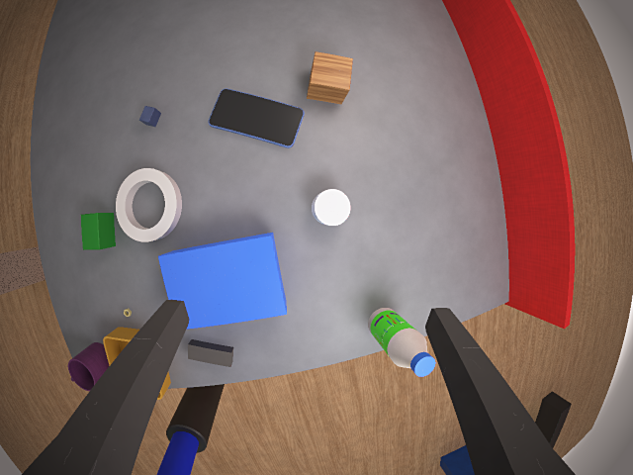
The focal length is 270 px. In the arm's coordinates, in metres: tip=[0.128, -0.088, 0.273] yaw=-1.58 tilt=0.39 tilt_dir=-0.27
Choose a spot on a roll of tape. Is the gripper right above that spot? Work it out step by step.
Roll of tape: pixel (128, 199)
Going straight down, the gripper lands at: (286, 234)
Offset right in the picture: about -0.263 m
Offset up in the picture: about 0.053 m
Picture right, in the arm's axes = (cos(yaw), sin(yaw)) = (cos(-1.58), sin(-1.58)) = (-0.009, -1.000)
Picture up, in the arm's axes = (-sin(yaw), cos(yaw)) = (1.000, -0.009)
Move = offset right * picture right + offset up * picture up = -0.263 * (-0.009, -1.000) + 0.053 * (1.000, -0.009) = (0.055, 0.263) m
Target = tip + move = (0.128, -0.088) + (0.055, 0.263) = (0.183, 0.175) m
Length of the move = sqrt(0.055^2 + 0.263^2) = 0.269 m
Lined up (within 0.02 m)? 0.269 >= 0.02, so no
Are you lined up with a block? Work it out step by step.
Block: pixel (211, 353)
Going straight down, the gripper lands at: (286, 234)
Offset right in the picture: about -0.124 m
Offset up in the picture: about -0.197 m
Picture right, in the arm's axes = (cos(yaw), sin(yaw)) = (cos(-1.58), sin(-1.58)) = (-0.009, -1.000)
Picture up, in the arm's axes = (-sin(yaw), cos(yaw)) = (1.000, -0.009)
Move = offset right * picture right + offset up * picture up = -0.124 * (-0.009, -1.000) + (-0.197) * (1.000, -0.009) = (-0.196, 0.126) m
Target = tip + move = (0.128, -0.088) + (-0.196, 0.126) = (-0.068, 0.038) m
Length of the move = sqrt((-0.196)^2 + 0.126^2) = 0.233 m
Lined up (within 0.02 m)? 0.233 >= 0.02, so no
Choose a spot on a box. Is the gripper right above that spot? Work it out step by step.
Box: pixel (226, 280)
Going straight down, the gripper lands at: (286, 234)
Offset right in the picture: about -0.081 m
Offset up in the picture: about -0.060 m
Picture right, in the arm's axes = (cos(yaw), sin(yaw)) = (cos(-1.58), sin(-1.58)) = (-0.009, -1.000)
Picture up, in the arm's axes = (-sin(yaw), cos(yaw)) = (1.000, -0.009)
Move = offset right * picture right + offset up * picture up = -0.081 * (-0.009, -1.000) + (-0.060) * (1.000, -0.009) = (-0.059, 0.082) m
Target = tip + move = (0.128, -0.088) + (-0.059, 0.082) = (0.069, -0.006) m
Length of the move = sqrt((-0.059)^2 + 0.082^2) = 0.101 m
Lined up (within 0.02 m)? 0.101 >= 0.02, so no
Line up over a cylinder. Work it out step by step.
Cylinder: pixel (330, 207)
Going straight down, the gripper lands at: (286, 234)
Offset right in the picture: about 0.061 m
Offset up in the picture: about 0.043 m
Picture right, in the arm's axes = (cos(yaw), sin(yaw)) = (cos(-1.58), sin(-1.58)) = (-0.009, -1.000)
Picture up, in the arm's axes = (-sin(yaw), cos(yaw)) = (1.000, -0.009)
Move = offset right * picture right + offset up * picture up = 0.061 * (-0.009, -1.000) + 0.043 * (1.000, -0.009) = (0.042, -0.061) m
Target = tip + move = (0.128, -0.088) + (0.042, -0.061) = (0.170, -0.149) m
Length of the move = sqrt(0.042^2 + (-0.061)^2) = 0.074 m
Lined up already (within 0.02 m)? 0.074 >= 0.02, so no
